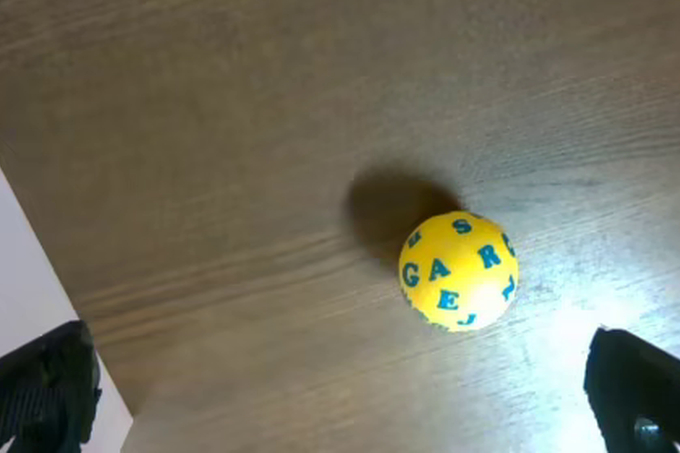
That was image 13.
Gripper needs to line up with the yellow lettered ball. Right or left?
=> right
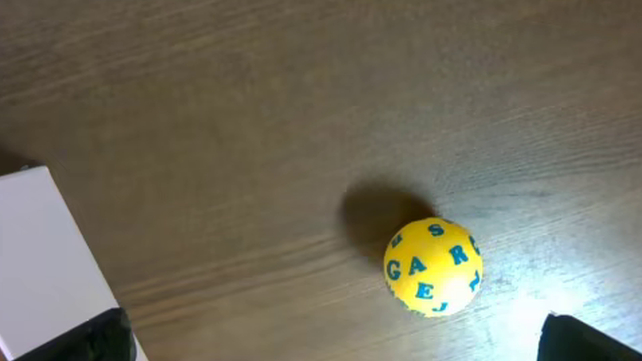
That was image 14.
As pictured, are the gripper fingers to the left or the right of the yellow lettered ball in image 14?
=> left
